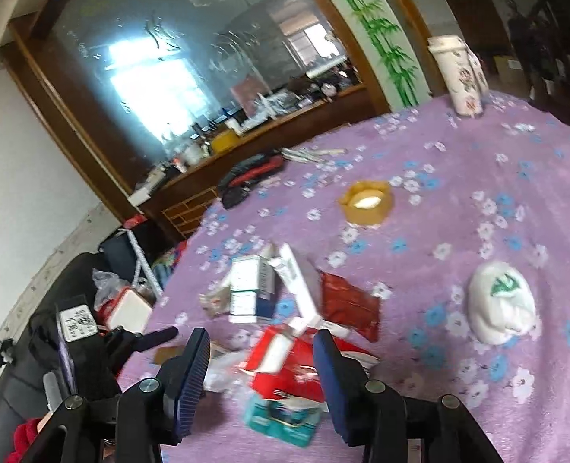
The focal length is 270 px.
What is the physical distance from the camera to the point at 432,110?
559 millimetres

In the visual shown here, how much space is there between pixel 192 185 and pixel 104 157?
0.581 m

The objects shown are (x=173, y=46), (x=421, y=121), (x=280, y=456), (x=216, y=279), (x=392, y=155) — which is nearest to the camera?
(x=280, y=456)

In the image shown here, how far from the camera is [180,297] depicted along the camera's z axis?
0.437 m

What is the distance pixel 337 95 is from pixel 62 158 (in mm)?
1739

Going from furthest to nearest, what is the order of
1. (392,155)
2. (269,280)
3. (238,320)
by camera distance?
(392,155) > (269,280) > (238,320)

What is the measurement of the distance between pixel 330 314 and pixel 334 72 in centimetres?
87.0

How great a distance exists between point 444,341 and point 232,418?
21.0 centimetres

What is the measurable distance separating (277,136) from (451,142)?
1.977 feet

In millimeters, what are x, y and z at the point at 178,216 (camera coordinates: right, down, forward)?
(-532, -85, 1257)

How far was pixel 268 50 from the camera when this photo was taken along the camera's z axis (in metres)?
0.845

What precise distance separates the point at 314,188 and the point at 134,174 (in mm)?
1185

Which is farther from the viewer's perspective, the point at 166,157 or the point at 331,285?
the point at 166,157

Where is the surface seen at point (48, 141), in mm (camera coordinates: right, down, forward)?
(-1565, -700, 1191)

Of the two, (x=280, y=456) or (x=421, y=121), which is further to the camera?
(x=421, y=121)

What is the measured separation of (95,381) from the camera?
0.122 meters

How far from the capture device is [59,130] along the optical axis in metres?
1.083

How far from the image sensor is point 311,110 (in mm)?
816

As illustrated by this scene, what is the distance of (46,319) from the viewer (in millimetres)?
673

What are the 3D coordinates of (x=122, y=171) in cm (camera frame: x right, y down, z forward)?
(-85.6, -35.2, 121.3)

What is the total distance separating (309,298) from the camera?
0.732 feet

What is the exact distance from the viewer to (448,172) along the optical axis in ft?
1.139

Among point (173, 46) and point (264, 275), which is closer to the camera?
point (264, 275)
